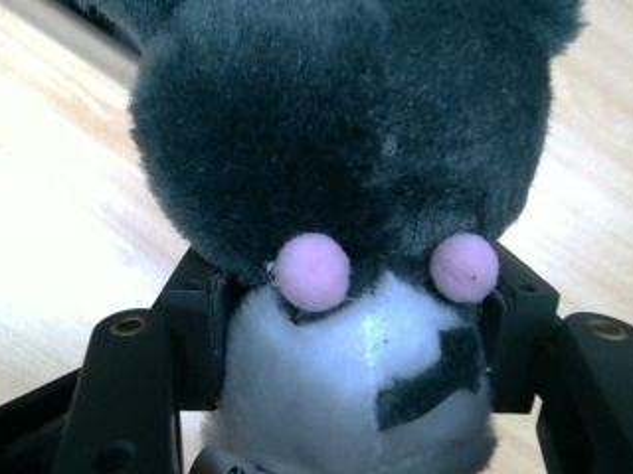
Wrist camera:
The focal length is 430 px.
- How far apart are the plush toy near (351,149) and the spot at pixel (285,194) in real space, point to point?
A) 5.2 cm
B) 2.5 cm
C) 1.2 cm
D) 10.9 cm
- C) 1.2 cm
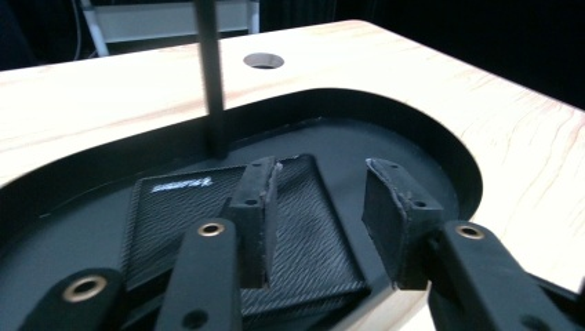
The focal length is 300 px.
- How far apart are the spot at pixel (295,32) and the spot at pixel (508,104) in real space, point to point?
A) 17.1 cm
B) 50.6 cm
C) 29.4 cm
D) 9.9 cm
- C) 29.4 cm
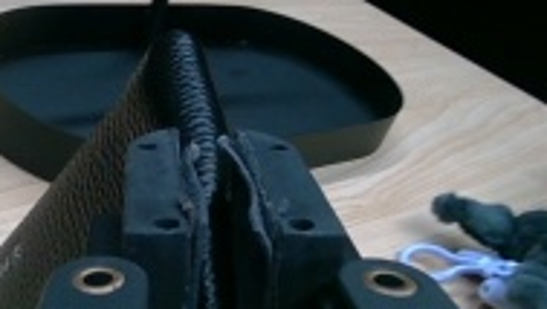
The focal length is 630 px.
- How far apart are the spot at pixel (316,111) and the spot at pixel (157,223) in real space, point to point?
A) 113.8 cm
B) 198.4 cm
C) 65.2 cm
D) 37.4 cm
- D) 37.4 cm
